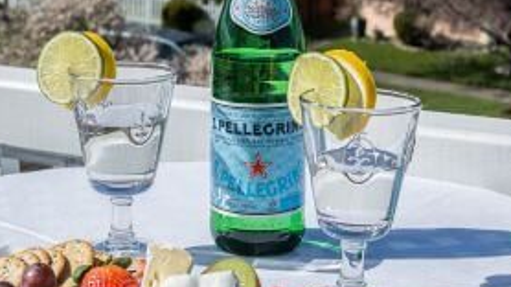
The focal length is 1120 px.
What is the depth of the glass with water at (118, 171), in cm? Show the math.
Endpoints: (136, 63), (103, 251)
Physical size ≈ 19.2 cm
Size in pixels = sqrt((136 - 103)^2 + (251 - 63)^2) = 191 px
Distance from the camera = focal length * physical size / size in pixels = 1120 * 19.2 / 191 = 112.6 cm
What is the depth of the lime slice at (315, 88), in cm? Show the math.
Endpoints: (319, 52), (319, 123)
Physical size ≈ 6.5 cm
Size in pixels = 123 - 52 = 71 px
Distance from the camera = focal length * physical size / size in pixels = 1120 * 6.5 / 71 = 102.5 cm
